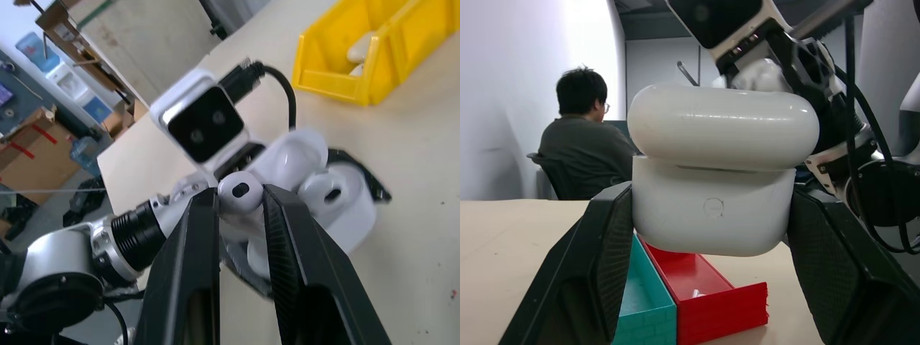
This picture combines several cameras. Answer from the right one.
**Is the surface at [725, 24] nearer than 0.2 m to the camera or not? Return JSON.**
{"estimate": true}

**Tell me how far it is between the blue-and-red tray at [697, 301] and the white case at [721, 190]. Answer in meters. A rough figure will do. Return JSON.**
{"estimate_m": 0.17}

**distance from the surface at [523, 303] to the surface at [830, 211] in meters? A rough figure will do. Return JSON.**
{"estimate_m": 0.07}

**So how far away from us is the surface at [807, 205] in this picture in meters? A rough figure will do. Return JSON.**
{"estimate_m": 0.08}

